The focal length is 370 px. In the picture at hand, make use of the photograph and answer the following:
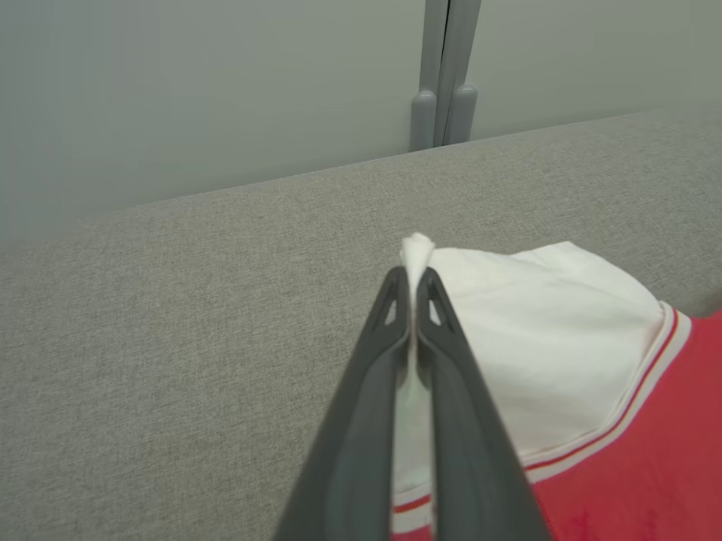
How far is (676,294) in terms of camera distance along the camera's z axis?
202mm

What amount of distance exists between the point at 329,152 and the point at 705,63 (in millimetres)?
716

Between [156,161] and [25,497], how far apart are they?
1.520 feet

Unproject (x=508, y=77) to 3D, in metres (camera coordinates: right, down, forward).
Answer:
(0.231, -0.303, 0.535)

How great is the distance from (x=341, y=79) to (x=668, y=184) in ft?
1.324

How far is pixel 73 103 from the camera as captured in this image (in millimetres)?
449

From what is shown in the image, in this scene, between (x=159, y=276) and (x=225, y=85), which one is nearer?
(x=159, y=276)

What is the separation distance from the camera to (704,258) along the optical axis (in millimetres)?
214

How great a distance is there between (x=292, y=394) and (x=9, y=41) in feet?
1.592

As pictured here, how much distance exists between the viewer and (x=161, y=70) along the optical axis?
43.8cm

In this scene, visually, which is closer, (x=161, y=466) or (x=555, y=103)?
(x=161, y=466)

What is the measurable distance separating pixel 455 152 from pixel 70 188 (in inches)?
21.80

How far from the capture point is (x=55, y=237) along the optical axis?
0.269 metres

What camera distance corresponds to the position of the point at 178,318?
21.9 cm

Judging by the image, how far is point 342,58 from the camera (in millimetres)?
464

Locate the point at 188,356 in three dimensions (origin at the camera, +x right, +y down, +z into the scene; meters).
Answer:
(-0.092, 0.046, 0.206)

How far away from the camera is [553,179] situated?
264 mm

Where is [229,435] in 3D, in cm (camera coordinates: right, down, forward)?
(-6.2, 7.9, 18.3)

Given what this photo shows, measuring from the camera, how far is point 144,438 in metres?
0.186

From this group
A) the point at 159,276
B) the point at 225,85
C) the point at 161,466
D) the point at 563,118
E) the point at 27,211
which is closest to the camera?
the point at 161,466

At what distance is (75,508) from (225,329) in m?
0.100

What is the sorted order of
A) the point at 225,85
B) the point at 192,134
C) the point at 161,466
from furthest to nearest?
the point at 192,134, the point at 225,85, the point at 161,466
